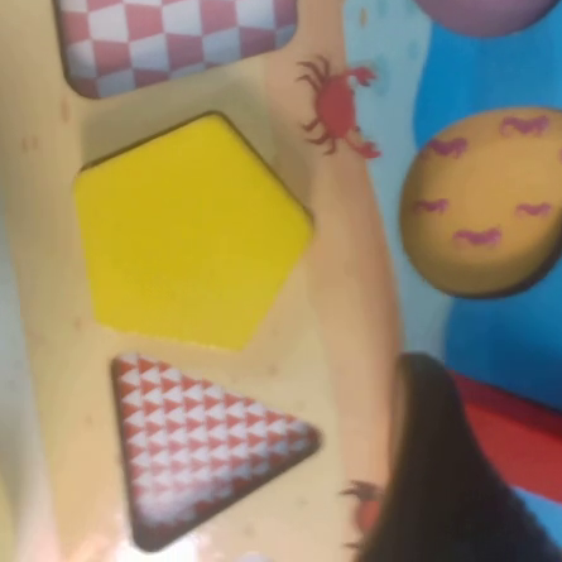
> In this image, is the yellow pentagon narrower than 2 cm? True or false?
False
